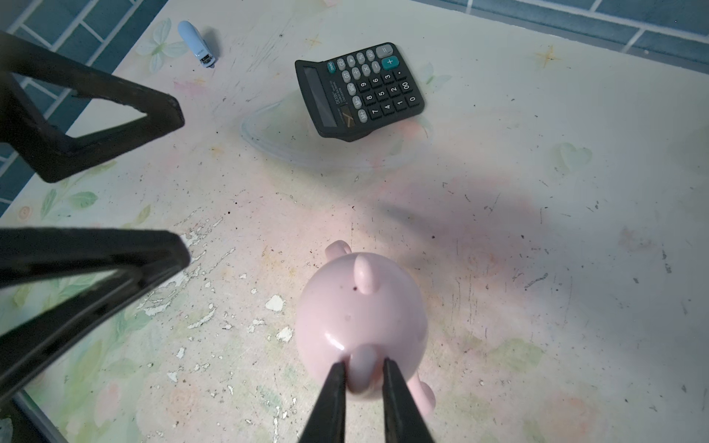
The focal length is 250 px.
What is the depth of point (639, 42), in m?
0.32
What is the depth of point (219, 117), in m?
0.38
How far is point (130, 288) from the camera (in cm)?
8.1
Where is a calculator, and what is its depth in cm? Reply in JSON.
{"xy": [360, 91], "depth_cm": 32.7}
